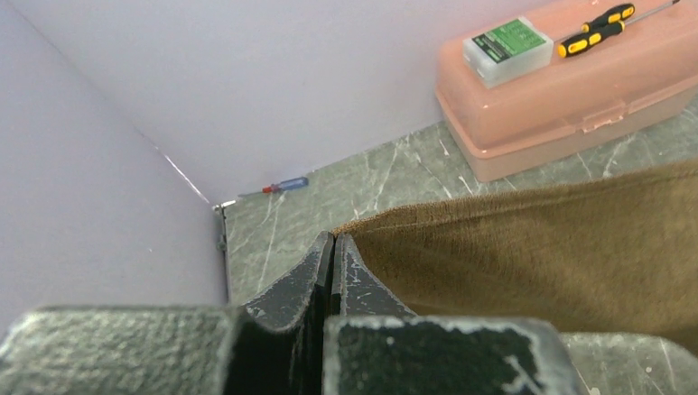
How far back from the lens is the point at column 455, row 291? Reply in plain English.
Roughly 18.7 centimetres from the viewpoint.
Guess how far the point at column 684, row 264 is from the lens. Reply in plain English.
Roughly 21.1 centimetres.
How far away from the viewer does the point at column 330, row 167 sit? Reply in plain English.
Roughly 87.9 centimetres from the viewpoint.
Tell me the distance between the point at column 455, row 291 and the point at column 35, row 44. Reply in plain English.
Around 64.8 centimetres.
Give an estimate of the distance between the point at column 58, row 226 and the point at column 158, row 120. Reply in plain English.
It comes to 31.5 centimetres.
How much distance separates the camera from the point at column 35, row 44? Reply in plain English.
Depth: 53.4 centimetres.
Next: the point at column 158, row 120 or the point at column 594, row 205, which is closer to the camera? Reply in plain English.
The point at column 594, row 205 is the nearer one.
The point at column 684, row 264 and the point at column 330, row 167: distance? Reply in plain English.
~71.4 centimetres
